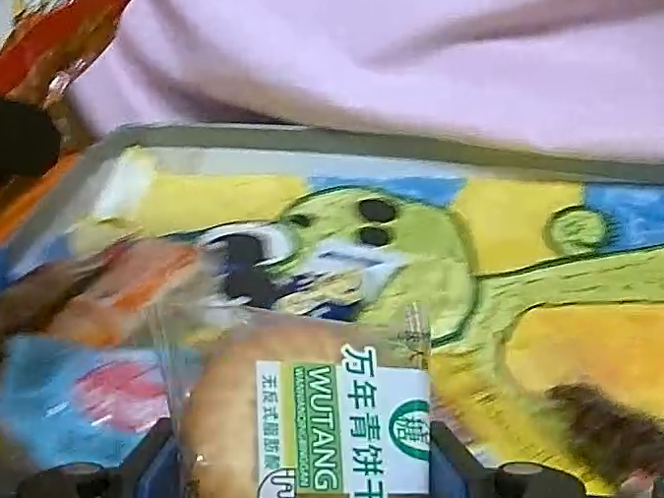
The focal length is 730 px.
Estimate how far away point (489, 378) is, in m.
0.283
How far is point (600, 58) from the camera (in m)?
0.373
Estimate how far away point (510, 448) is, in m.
0.247
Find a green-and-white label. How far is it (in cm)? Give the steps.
Position in the image: (345, 429)
Edge pixels: (258, 434), (428, 434)
Span in pixels = 428 - 258 = 170 px
True span ≈ 3.0 cm
Distance from the camera = focal length · true span / span in pixels = 730 · 3.0 / 170 = 12.9 cm
